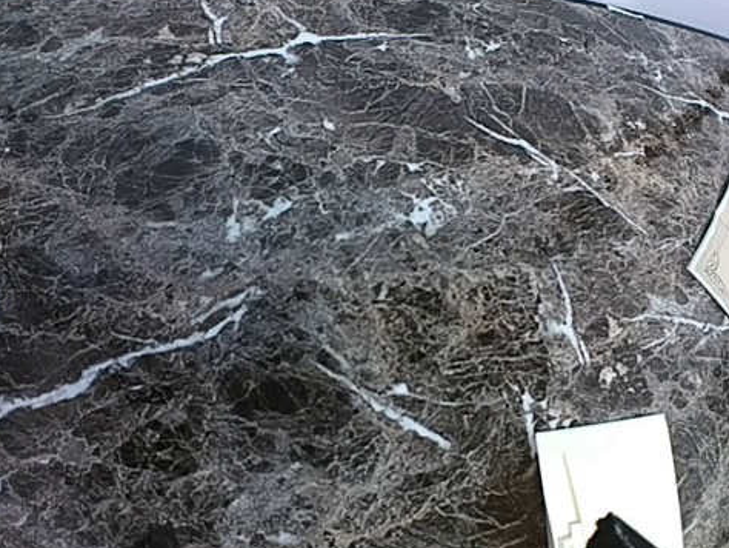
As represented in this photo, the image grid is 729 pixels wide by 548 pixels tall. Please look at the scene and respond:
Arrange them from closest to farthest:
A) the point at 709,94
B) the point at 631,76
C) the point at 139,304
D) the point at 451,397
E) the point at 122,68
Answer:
the point at 139,304 → the point at 451,397 → the point at 122,68 → the point at 631,76 → the point at 709,94

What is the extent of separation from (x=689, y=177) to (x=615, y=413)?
25.8cm

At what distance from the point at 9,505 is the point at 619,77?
58.2 cm

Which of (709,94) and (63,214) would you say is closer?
(63,214)

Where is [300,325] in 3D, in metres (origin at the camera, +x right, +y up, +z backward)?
(-0.034, -0.027, -0.279)

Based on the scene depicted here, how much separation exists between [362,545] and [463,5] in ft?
1.420

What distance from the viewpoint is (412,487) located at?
0.259 metres

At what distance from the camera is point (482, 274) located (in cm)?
32.0

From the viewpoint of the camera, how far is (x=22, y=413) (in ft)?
0.727

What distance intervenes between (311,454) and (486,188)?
8.15 inches

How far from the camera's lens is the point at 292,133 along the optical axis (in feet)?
1.069

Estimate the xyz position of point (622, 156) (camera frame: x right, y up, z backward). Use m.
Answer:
(0.218, 0.100, -0.405)

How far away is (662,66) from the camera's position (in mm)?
493

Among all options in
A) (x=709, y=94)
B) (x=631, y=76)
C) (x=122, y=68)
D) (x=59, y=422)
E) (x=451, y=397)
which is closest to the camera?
(x=59, y=422)

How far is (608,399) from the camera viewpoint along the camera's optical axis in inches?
12.17

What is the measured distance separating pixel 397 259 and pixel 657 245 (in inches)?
8.82

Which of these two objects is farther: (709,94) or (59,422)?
(709,94)

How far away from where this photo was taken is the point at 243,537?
0.751 feet

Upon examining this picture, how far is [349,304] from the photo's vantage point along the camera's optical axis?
291 millimetres

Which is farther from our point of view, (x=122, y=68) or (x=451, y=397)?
(x=122, y=68)

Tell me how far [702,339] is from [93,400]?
41.5cm

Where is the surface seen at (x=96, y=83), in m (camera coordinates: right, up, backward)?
(-0.178, 0.126, -0.305)

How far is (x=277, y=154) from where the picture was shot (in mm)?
317
